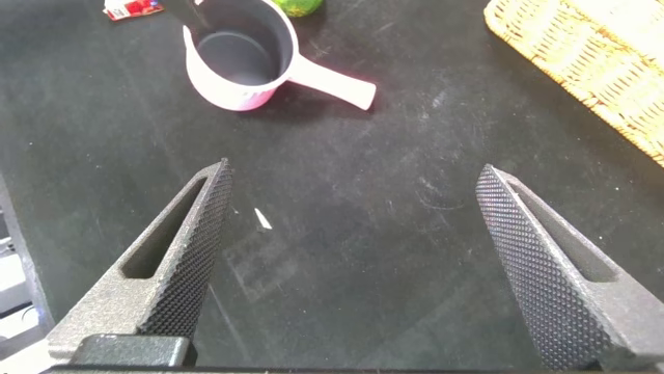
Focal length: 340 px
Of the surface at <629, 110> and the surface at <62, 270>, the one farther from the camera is the surface at <62, 270>.
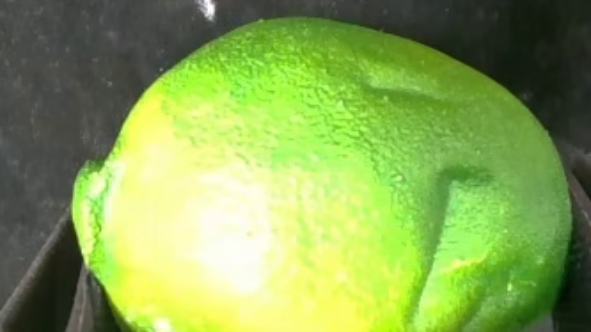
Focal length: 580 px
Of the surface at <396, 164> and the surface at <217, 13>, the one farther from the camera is the surface at <217, 13>.
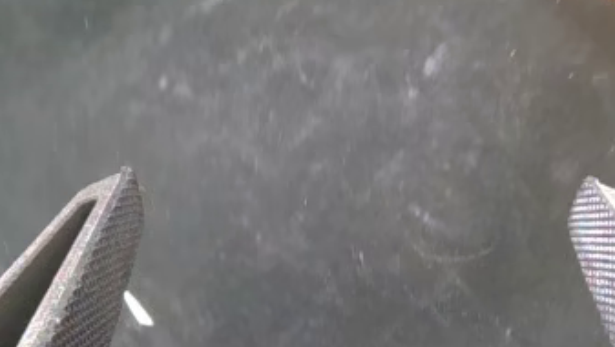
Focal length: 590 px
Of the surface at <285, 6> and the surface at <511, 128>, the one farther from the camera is the surface at <285, 6>.
